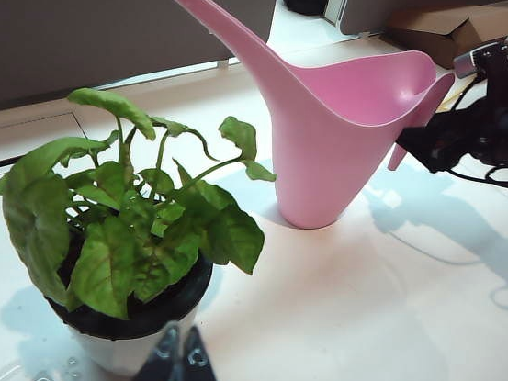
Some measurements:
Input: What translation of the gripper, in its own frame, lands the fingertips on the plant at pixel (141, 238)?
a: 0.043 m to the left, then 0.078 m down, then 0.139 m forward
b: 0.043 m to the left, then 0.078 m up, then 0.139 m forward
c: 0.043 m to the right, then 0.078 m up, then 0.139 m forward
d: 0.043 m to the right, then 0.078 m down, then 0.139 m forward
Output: a
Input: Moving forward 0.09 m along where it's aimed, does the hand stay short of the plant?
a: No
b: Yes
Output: b
